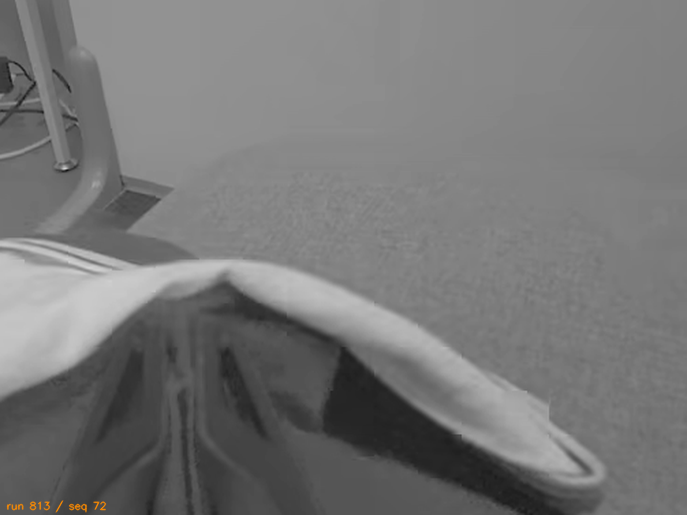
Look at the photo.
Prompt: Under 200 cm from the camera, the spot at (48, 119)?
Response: yes

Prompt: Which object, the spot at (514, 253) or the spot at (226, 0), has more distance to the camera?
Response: the spot at (226, 0)

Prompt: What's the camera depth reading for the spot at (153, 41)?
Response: roughly 74.5 cm

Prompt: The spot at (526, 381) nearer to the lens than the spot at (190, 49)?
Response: yes

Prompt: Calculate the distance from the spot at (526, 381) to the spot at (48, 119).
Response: roughly 87.4 cm

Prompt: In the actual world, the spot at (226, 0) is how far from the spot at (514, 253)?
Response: roughly 50.8 cm

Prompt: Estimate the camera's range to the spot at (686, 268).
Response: roughly 27.9 cm

